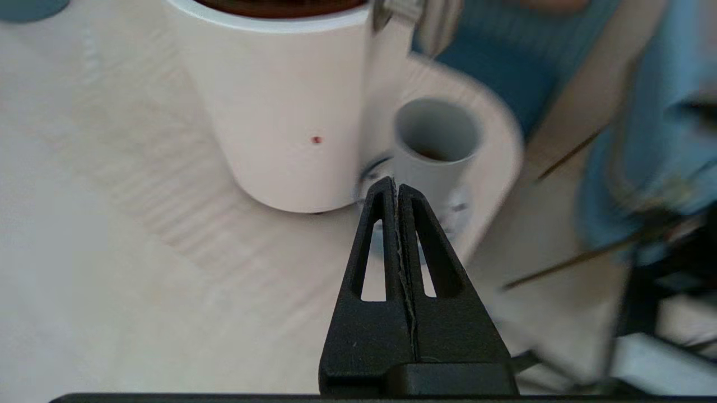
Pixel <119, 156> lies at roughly 47.2 cm from the camera.
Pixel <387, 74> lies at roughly 32.4 cm from the camera.
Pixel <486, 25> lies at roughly 118.0 cm from the camera.
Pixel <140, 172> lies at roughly 46.0 cm from the camera.
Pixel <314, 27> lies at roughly 23.6 cm from the camera.
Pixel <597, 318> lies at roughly 114.3 cm from the camera.
